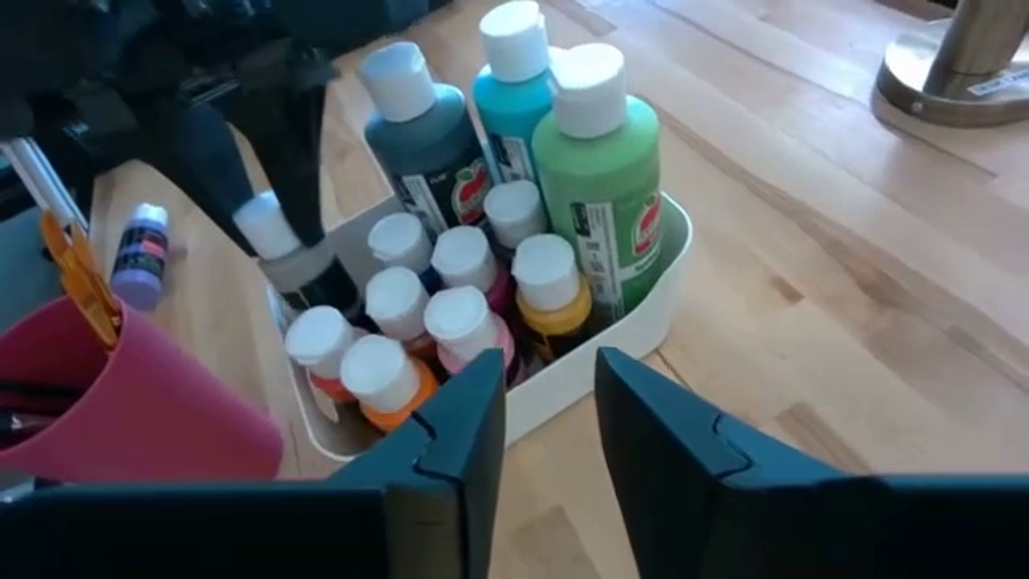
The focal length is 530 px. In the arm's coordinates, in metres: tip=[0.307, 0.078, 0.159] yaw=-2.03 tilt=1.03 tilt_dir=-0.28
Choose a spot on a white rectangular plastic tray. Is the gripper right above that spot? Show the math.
White rectangular plastic tray: pixel (549, 393)
Spot straight below the gripper: (644, 541)
Offset right in the picture ≈ -0.034 m
Offset up in the picture ≈ 0.062 m
Picture right, in the arm's axes = (cos(yaw), sin(yaw)) = (cos(-2.03), sin(-2.03)) = (-0.443, -0.896)
Picture up, in the arm's axes = (-sin(yaw), cos(yaw)) = (0.896, -0.443)
Move = offset right * picture right + offset up * picture up = -0.034 * (-0.443, -0.896) + 0.062 * (0.896, -0.443) = (0.071, 0.003) m
New position = tip + move = (0.307, 0.078) + (0.071, 0.003) = (0.378, 0.081) m
Distance to move = sqrt(0.071^2 + 0.003^2) = 0.071 m
Lined up (within 0.02 m)? 0.071 >= 0.02, so no
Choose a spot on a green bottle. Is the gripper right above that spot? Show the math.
Green bottle: pixel (595, 137)
Spot straight below the gripper: (644, 541)
Offset right in the picture ≈ 0.012 m (measured in the arm's xy plane; from this camera angle, the point appears left of the landing spot)
Offset up in the picture ≈ 0.109 m
Picture right, in the arm's axes = (cos(yaw), sin(yaw)) = (cos(-2.03), sin(-2.03)) = (-0.443, -0.896)
Picture up, in the arm's axes = (-sin(yaw), cos(yaw)) = (0.896, -0.443)
Move = offset right * picture right + offset up * picture up = 0.012 * (-0.443, -0.896) + 0.109 * (0.896, -0.443) = (0.092, -0.059) m
New position = tip + move = (0.307, 0.078) + (0.092, -0.059) = (0.399, 0.019) m
Distance to move = sqrt(0.092^2 + (-0.059)^2) = 0.109 m
Lined up (within 0.02 m)? 0.109 >= 0.02, so no
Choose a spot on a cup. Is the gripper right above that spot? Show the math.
Cup: pixel (158, 427)
Spot straight below the gripper: (644, 541)
Offset right in the picture ≈ -0.195 m
Offset up in the picture ≈ 0.036 m
Picture right, in the arm's axes = (cos(yaw), sin(yaw)) = (cos(-2.03), sin(-2.03)) = (-0.443, -0.896)
Picture up, in the arm's axes = (-sin(yaw), cos(yaw)) = (0.896, -0.443)
Move = offset right * picture right + offset up * picture up = -0.195 * (-0.443, -0.896) + 0.036 * (0.896, -0.443) = (0.119, 0.159) m
New position = tip + move = (0.307, 0.078) + (0.119, 0.159) = (0.426, 0.237) m
Distance to move = sqrt(0.119^2 + 0.159^2) = 0.199 m
Lined up (within 0.02 m)? 0.199 >= 0.02, so no
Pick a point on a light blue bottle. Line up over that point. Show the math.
Light blue bottle: pixel (512, 97)
Spot straight below the gripper: (644, 541)
Offset right in the picture ≈ -0.021 m
Offset up in the picture ≈ 0.150 m
Picture right, in the arm's axes = (cos(yaw), sin(yaw)) = (cos(-2.03), sin(-2.03)) = (-0.443, -0.896)
Picture up, in the arm's axes = (-sin(yaw), cos(yaw)) = (0.896, -0.443)
Move = offset right * picture right + offset up * picture up = -0.021 * (-0.443, -0.896) + 0.150 * (0.896, -0.443) = (0.144, -0.048) m
New position = tip + move = (0.307, 0.078) + (0.144, -0.048) = (0.451, 0.030) m
Distance to move = sqrt(0.144^2 + (-0.048)^2) = 0.152 m
Lined up already (within 0.02 m)? 0.152 >= 0.02, so no
